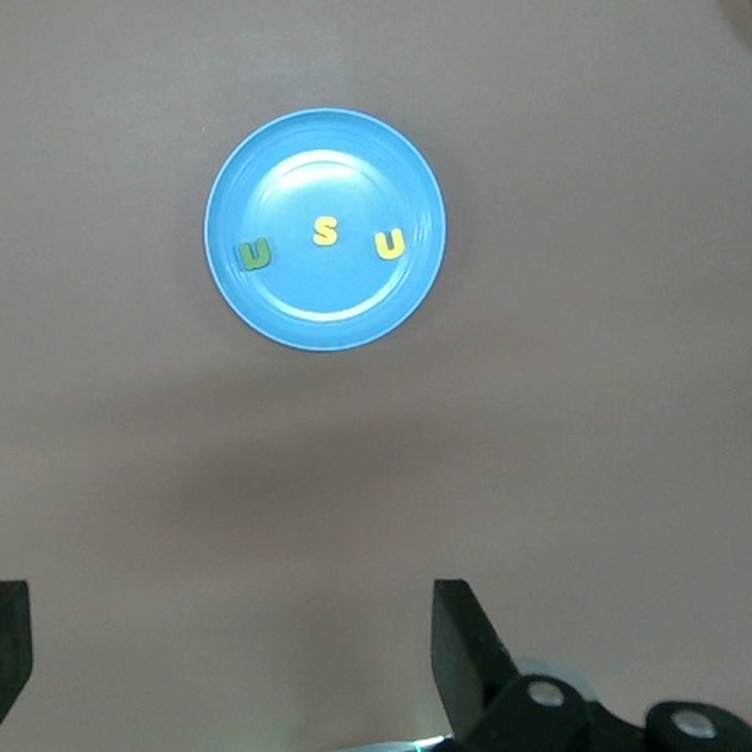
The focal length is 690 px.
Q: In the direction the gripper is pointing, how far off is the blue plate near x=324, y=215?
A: around 43 cm
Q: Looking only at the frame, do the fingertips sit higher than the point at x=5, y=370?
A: no
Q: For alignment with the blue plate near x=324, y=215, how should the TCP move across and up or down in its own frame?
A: right 5 cm, up 13 cm
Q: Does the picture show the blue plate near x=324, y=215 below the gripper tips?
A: no
